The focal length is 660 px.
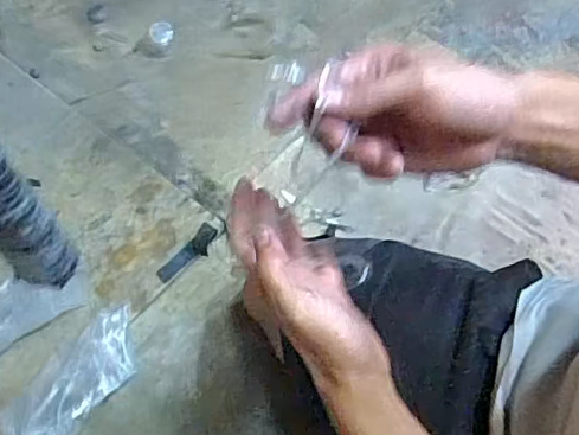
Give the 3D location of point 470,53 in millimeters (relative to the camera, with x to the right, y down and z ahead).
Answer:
(298, -269, 1107)

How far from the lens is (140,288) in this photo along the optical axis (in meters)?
0.88

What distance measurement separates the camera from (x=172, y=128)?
102.5cm

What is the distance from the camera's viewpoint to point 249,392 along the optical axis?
814mm

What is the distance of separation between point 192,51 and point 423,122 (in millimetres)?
787

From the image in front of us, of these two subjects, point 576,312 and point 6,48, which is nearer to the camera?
point 576,312

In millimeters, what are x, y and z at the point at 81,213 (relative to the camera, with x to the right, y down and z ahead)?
(-298, -5, 939)

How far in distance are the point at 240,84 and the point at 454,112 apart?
0.71 m

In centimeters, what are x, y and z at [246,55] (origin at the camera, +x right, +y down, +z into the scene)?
(-7.1, -26.7, 110.0)

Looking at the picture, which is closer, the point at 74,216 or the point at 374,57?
the point at 374,57

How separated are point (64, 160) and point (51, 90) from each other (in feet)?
0.48

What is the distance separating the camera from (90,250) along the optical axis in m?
0.91

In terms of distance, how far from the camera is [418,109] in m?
0.38

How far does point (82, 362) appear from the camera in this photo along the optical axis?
818mm

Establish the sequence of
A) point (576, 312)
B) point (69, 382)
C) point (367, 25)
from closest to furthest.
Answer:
1. point (576, 312)
2. point (69, 382)
3. point (367, 25)

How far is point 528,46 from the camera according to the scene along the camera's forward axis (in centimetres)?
110.2

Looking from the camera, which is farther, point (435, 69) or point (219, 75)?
point (219, 75)

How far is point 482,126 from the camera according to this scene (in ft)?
1.29

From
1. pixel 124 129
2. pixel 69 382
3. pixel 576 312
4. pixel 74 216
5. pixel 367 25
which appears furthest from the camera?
pixel 367 25

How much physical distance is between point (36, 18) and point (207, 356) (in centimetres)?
70.4

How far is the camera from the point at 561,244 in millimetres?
916

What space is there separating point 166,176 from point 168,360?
28.6 centimetres

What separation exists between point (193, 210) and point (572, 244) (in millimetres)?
530
